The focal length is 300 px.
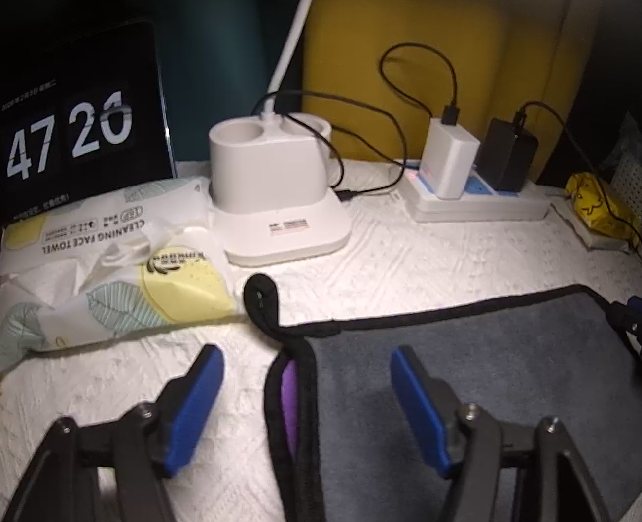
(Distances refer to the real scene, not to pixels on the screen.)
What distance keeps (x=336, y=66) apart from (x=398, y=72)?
5.8cm

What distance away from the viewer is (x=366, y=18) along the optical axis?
193 mm

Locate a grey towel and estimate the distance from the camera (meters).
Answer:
[480,385], 0.146 meters

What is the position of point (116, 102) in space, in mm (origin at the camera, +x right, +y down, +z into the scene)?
(-159, -129, 175)

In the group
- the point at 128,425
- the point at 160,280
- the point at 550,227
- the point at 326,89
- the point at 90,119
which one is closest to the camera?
the point at 128,425

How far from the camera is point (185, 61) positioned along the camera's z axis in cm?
19.2

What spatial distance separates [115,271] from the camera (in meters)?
0.135

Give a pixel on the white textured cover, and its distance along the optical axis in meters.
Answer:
(429,262), 0.218 meters

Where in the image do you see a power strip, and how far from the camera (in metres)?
(480, 202), 0.253 metres

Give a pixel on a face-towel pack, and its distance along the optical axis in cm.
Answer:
(109,272), 13.4 cm

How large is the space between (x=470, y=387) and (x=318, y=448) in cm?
9.3

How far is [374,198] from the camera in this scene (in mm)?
271

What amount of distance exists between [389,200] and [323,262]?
10.5 cm

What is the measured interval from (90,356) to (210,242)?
0.106 metres

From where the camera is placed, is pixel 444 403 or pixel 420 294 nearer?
pixel 444 403

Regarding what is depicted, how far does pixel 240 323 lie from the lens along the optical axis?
6.56 inches

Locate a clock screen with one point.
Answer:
(49,138)

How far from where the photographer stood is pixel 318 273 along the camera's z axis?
201mm

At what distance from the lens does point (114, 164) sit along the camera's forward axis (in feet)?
0.616

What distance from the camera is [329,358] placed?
154mm

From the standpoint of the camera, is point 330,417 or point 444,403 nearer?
point 444,403

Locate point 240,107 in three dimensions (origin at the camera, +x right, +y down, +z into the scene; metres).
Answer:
(-0.067, -0.132, 0.229)
